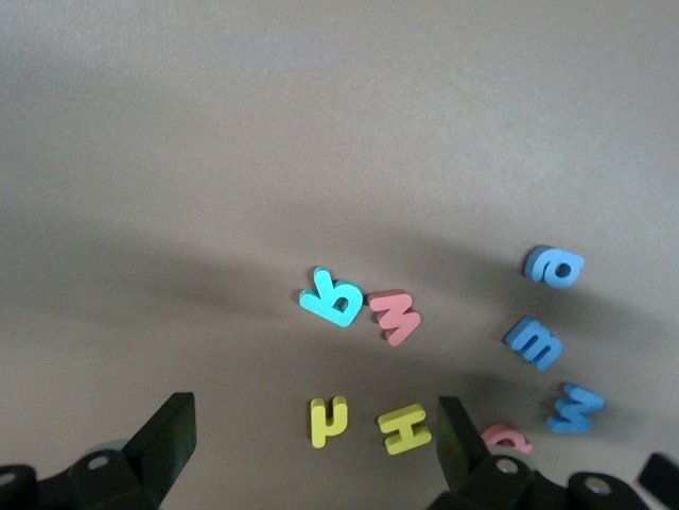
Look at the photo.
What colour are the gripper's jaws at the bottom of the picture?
The gripper's jaws are black.

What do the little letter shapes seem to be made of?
Foam or plastic, by the look

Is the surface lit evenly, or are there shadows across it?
The lighting is uneven and rather dim, with soft, dark shadows stretching across the surface.

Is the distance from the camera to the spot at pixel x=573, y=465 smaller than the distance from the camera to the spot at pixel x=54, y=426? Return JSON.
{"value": false}

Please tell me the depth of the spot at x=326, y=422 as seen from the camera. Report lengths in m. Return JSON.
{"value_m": 0.270}

